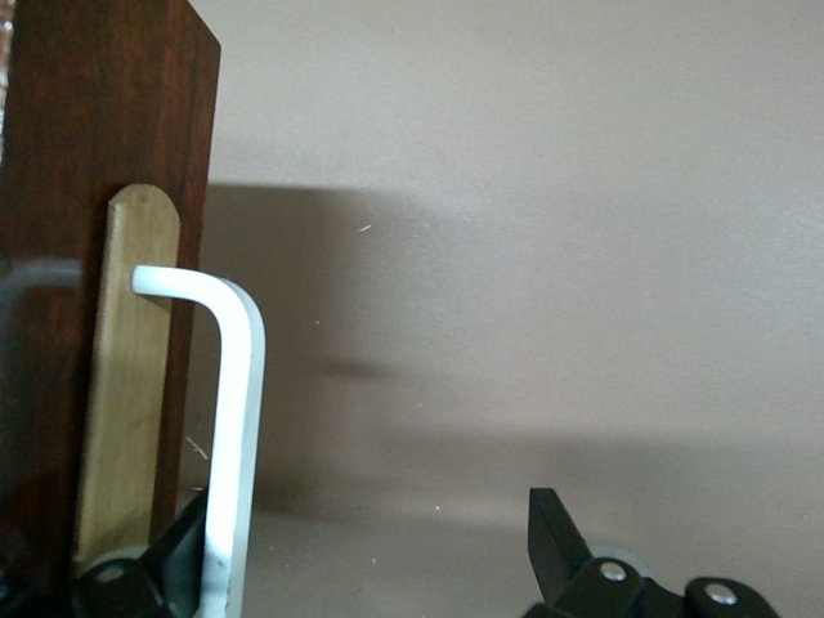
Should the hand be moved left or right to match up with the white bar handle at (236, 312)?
left
